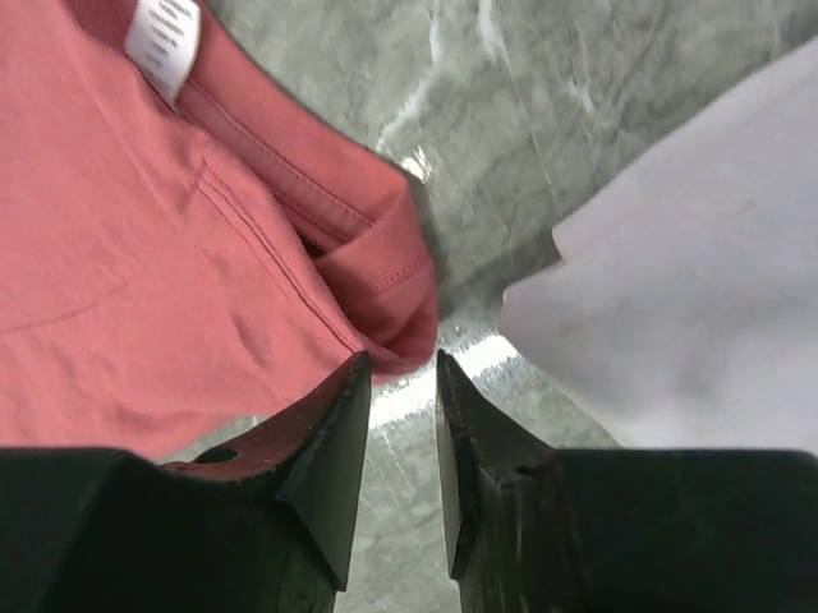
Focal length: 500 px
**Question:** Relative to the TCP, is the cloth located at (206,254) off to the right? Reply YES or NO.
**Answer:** NO

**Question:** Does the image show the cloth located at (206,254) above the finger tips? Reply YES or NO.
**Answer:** YES

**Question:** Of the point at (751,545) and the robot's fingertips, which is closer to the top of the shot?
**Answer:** the robot's fingertips

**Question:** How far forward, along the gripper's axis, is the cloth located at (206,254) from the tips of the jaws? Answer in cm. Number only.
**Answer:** 4.2

